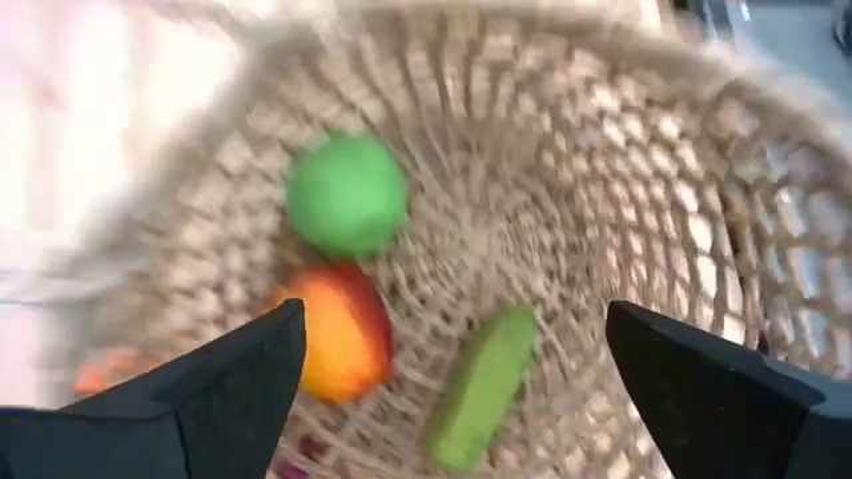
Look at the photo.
(1) Suppose the green fruit seen at x=348, y=192 was the goal and the gripper had been traveling to the right as the camera sees it. Has it stopped short or overshot?
Solution: overshot
(2) To retreat from the basket seen at x=626, y=177, should a gripper at the image's centre head left or right in the picture?
Solution: left
